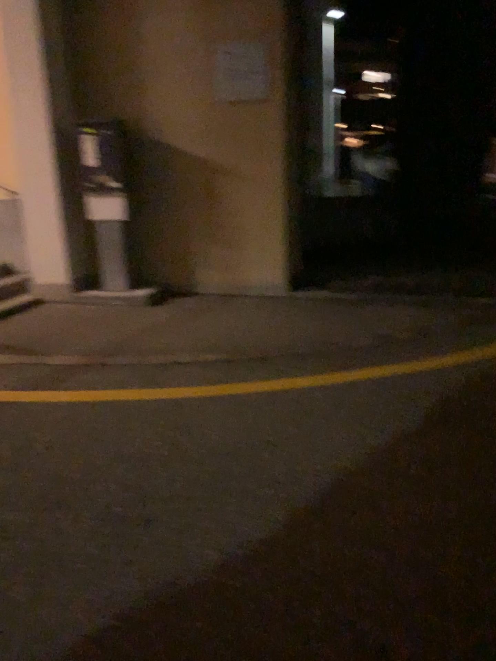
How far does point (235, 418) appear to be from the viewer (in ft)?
10.5

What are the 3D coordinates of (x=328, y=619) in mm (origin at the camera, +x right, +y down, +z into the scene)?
(267, 977, 1815)

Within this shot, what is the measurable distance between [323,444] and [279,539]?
808 mm

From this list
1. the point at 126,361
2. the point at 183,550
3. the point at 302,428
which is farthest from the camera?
the point at 126,361

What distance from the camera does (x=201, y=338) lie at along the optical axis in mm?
4508

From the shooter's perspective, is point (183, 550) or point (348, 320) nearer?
point (183, 550)

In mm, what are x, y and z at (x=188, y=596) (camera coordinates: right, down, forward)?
(-202, 946, 1908)

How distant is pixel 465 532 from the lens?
223cm

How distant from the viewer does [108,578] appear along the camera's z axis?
1.99 m

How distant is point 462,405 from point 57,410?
2.44 m

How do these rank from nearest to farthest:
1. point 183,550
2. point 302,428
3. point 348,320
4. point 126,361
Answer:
1. point 183,550
2. point 302,428
3. point 126,361
4. point 348,320

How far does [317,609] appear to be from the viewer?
6.09ft

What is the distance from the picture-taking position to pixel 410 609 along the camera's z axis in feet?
6.07

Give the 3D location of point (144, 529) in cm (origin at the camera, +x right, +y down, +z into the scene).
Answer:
(-42, 84, 225)

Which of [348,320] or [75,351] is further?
[348,320]

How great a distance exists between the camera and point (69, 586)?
1.96 metres

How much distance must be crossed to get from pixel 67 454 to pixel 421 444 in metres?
1.84

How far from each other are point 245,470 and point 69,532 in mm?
846

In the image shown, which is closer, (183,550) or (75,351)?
(183,550)

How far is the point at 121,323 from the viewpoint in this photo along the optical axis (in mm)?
4871

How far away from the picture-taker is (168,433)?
3029 millimetres

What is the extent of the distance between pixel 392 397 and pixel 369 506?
46.2 inches

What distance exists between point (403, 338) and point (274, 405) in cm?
160
